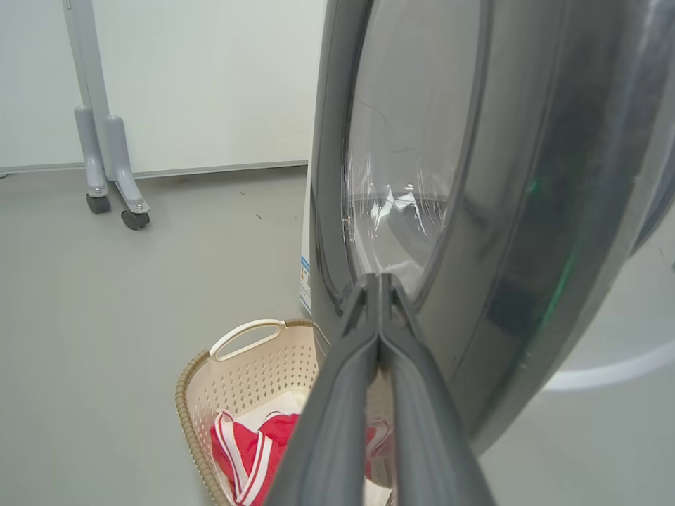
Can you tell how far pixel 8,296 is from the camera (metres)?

0.658 metres

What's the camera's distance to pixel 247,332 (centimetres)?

48.4 centimetres

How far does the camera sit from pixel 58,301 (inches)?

26.2 inches

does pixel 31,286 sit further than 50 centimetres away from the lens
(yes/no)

yes

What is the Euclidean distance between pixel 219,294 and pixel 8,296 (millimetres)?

369 millimetres

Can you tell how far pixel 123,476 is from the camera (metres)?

0.418 metres

